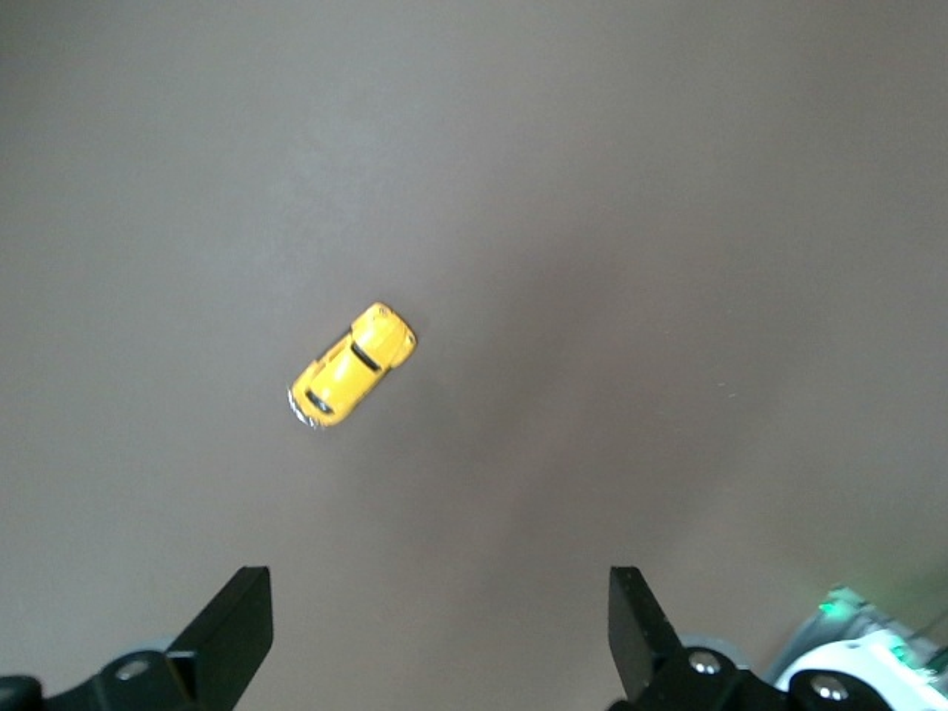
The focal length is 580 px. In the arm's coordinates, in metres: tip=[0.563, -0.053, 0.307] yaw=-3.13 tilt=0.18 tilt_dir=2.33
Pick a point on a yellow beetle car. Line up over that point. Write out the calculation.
Yellow beetle car: at (379, 341)
Spot straight below the gripper: (417, 355)
Offset right in the image ≈ -0.029 m
Offset up in the image ≈ 0.017 m
Image right, in the arm's axes = (cos(yaw), sin(yaw)) = (cos(-3.13), sin(-3.13)) = (-1.000, -0.012)
Image up, in the arm's axes = (-sin(yaw), cos(yaw)) = (0.012, -1.000)
Move = offset right × image right + offset up × image up = -0.029 × (-1.000, -0.012) + 0.017 × (0.012, -1.000) = (0.029, -0.017) m
New position = tip + move = (0.563, -0.053) + (0.029, -0.017) = (0.592, -0.070) m
Distance to move = √(0.029² + (-0.017)²) = 0.034 m
Lined up to begin with (within 0.02 m)? 0.034 ≥ 0.02, so no
